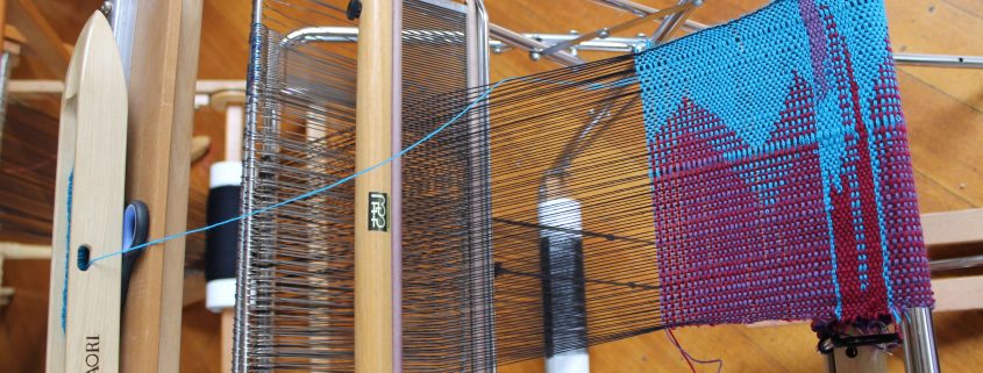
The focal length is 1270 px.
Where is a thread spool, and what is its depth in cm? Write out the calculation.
Location: (222, 235)
Opposite edges: (218, 311), (227, 160)
Span in pixels = √((227 - 218)² + (311 - 160)²) = 151 px
Physical span ≈ 12.0 cm
Depth = focal length · physical span / span in pixels = 1270 · 12.0 / 151 = 100.9 cm
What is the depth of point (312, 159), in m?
0.763
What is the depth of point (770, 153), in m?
0.672
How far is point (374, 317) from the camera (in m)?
0.660
